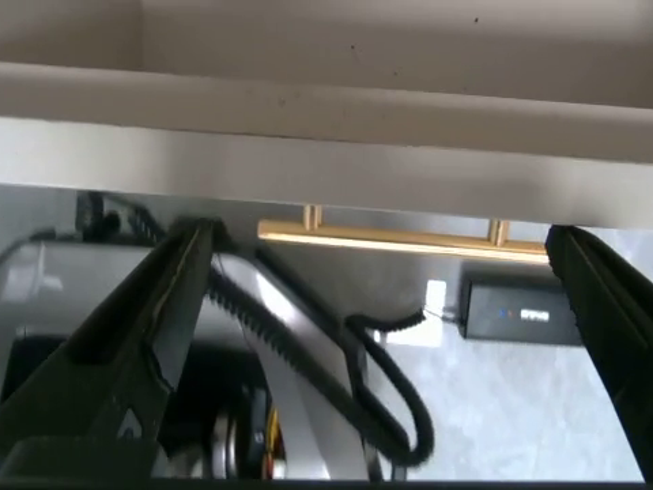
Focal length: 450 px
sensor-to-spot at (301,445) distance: 18.6 inches
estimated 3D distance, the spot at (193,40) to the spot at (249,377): 12.9 inches
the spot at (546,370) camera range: 28.3 inches
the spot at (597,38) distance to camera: 10.5 inches
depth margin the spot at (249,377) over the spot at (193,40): 7.5 inches
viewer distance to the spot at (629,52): 10.5 inches
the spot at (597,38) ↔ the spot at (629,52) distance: 0.9 inches
